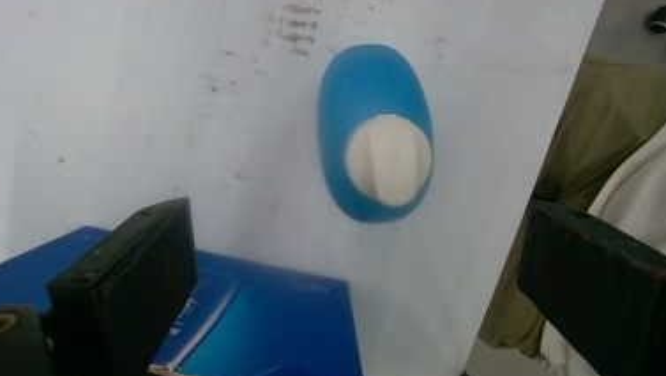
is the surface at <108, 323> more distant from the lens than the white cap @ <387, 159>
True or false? False.
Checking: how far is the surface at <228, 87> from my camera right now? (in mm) About 322 mm.
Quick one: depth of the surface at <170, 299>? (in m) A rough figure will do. About 0.08 m.
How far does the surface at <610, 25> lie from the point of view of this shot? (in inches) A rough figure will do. About 39 in.
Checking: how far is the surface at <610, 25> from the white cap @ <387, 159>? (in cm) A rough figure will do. About 114 cm.
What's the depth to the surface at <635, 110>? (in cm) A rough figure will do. About 45 cm.
